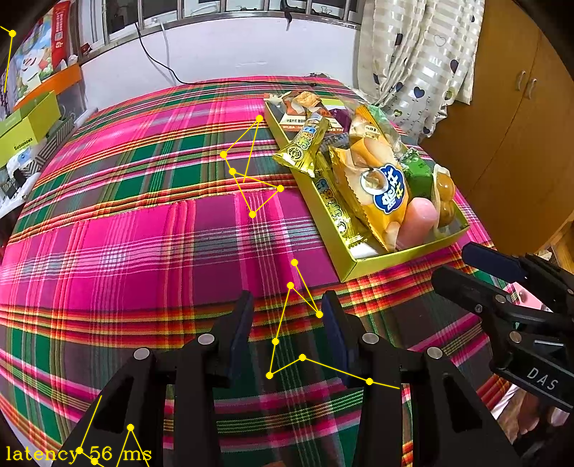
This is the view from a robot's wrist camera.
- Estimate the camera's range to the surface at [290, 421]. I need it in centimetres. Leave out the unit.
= 10.5
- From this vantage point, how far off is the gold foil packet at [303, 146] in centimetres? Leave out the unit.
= 16.5
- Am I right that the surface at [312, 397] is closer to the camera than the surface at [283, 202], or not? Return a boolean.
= true
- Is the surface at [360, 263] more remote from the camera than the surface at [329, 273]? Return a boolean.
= false
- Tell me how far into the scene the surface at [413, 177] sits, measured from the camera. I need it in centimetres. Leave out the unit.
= 19.0
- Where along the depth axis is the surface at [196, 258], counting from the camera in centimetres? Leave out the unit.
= 16.6
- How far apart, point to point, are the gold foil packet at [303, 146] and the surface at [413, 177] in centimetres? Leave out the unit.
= 11.8
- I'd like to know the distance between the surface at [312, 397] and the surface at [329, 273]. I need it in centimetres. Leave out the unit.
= 9.3
